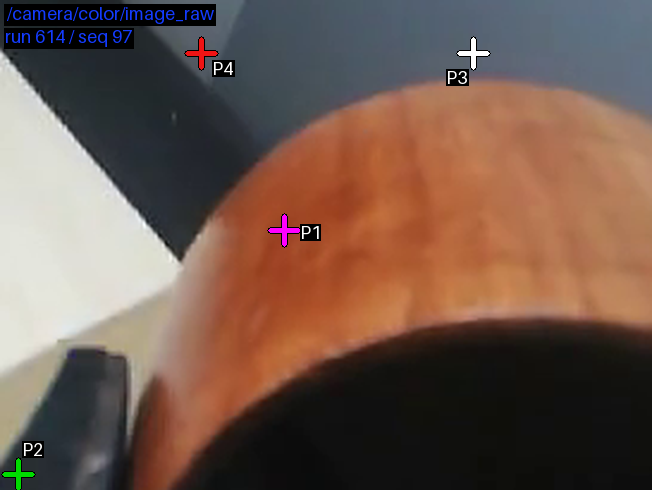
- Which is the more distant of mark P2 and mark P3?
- Mark P3
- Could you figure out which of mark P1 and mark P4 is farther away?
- Mark P4
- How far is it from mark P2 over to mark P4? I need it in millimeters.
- Approximately 933 millimeters
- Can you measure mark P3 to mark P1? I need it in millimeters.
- Approximately 715 millimeters
